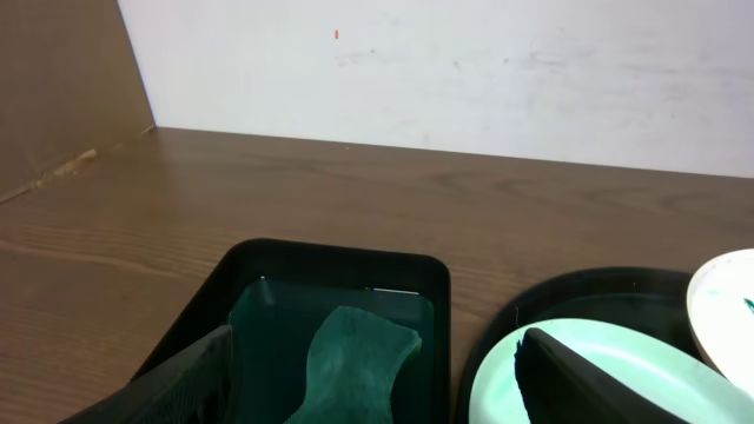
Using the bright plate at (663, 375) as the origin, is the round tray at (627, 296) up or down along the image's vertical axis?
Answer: Up
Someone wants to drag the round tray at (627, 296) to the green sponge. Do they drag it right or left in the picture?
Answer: Left
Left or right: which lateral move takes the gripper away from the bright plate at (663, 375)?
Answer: Left
